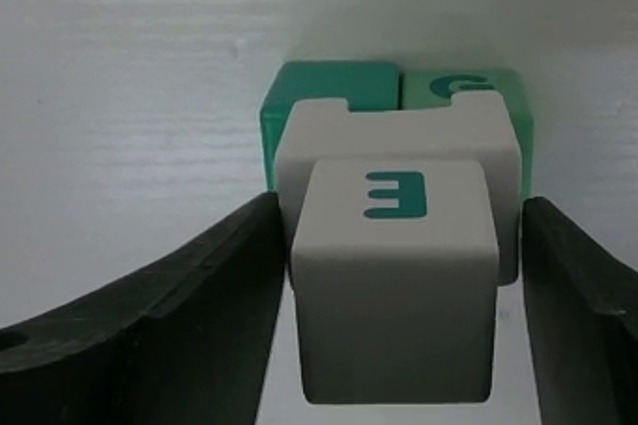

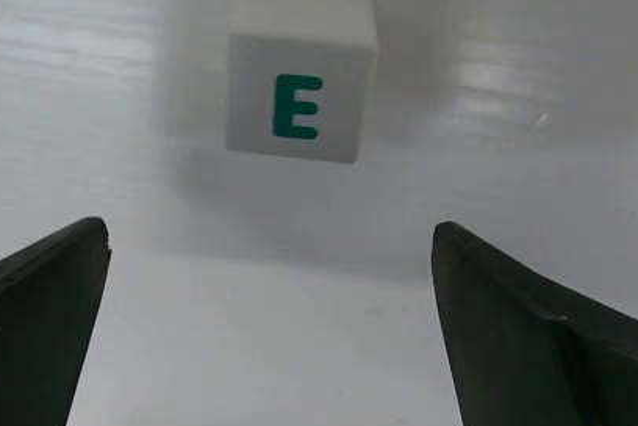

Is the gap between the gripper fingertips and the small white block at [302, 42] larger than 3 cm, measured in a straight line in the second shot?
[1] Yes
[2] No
[1] Yes
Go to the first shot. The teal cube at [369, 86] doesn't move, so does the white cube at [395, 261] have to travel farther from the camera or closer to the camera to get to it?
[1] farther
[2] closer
[1] farther
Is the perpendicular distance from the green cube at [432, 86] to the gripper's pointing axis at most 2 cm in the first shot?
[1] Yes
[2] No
[1] Yes
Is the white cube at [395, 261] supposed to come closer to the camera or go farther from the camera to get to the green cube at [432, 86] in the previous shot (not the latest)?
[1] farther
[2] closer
[1] farther
